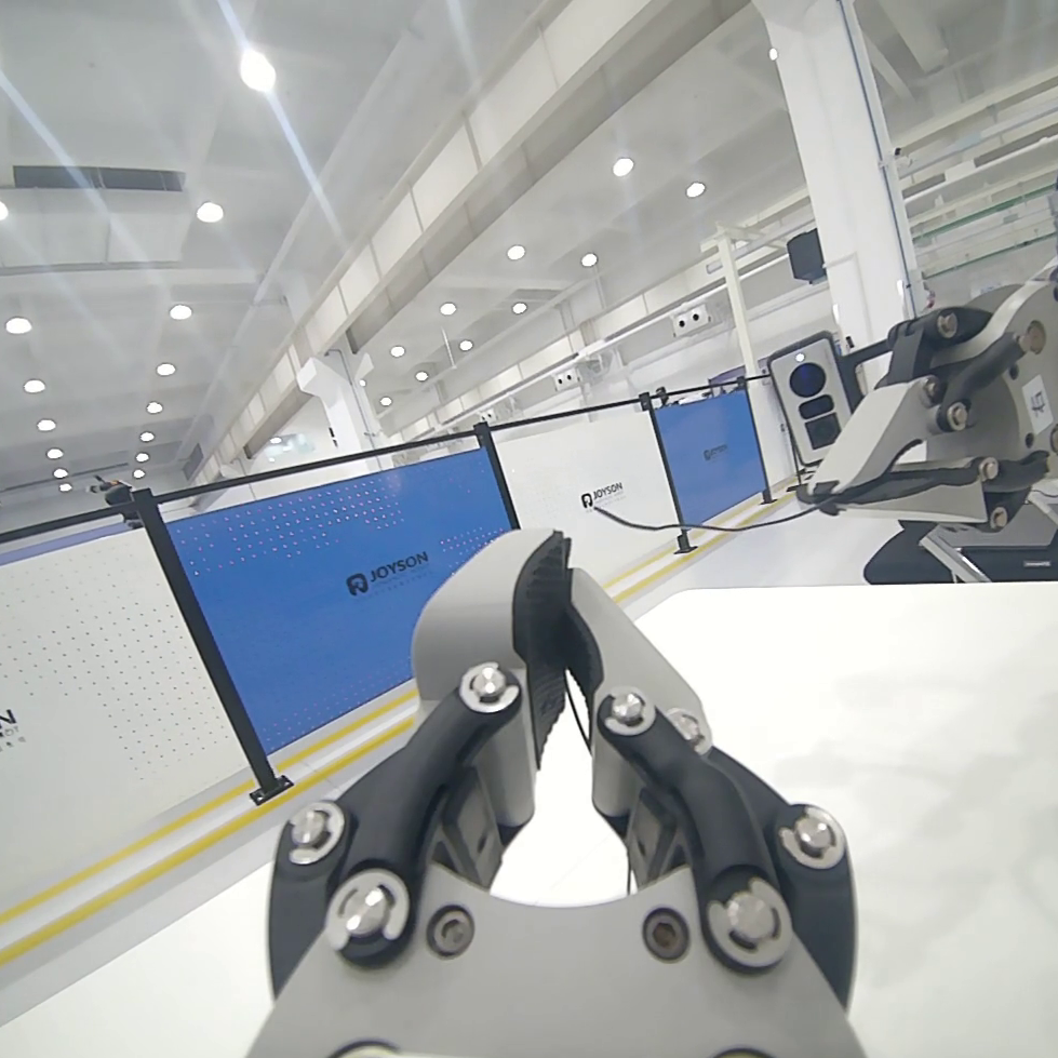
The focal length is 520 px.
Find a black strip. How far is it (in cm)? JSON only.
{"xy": [146, 500], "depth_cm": 161.6}
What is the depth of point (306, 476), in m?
2.286
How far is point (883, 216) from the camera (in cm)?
384.0
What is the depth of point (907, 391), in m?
0.208
